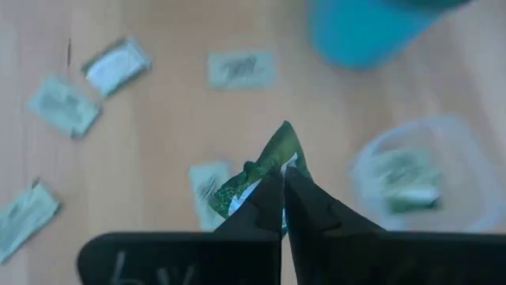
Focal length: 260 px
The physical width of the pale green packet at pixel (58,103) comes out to 36 mm.
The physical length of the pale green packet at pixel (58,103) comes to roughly 55 mm.
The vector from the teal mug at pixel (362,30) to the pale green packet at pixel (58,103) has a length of 253 mm.
